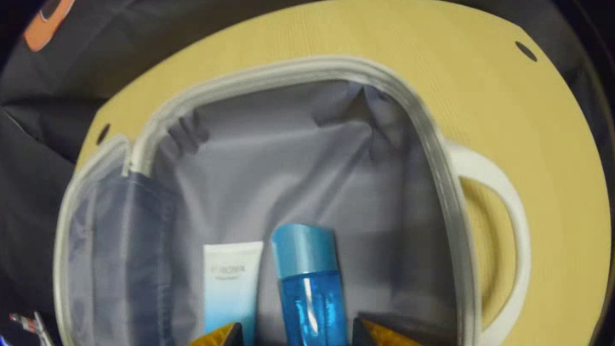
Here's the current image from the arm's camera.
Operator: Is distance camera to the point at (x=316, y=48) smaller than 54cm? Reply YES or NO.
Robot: YES
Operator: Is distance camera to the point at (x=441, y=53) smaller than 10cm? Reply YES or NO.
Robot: NO
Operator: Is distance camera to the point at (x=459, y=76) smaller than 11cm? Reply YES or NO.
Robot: NO
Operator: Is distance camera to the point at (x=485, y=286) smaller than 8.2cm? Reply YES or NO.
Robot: NO
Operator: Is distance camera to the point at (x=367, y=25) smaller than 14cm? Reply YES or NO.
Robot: NO
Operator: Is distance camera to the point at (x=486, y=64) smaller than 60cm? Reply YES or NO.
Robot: YES
